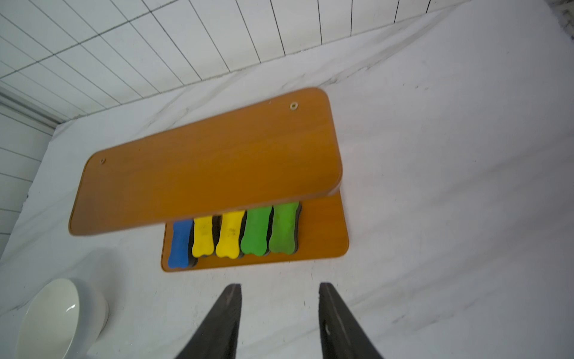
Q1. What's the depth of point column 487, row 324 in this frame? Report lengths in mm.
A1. approximately 206 millimetres

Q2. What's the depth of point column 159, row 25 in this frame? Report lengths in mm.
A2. approximately 392 millimetres

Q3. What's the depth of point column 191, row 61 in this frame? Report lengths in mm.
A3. approximately 459 millimetres

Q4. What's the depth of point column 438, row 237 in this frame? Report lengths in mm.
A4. approximately 242 millimetres

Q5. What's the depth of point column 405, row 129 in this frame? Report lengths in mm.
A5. approximately 295 millimetres

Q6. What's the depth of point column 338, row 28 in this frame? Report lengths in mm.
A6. approximately 393 millimetres

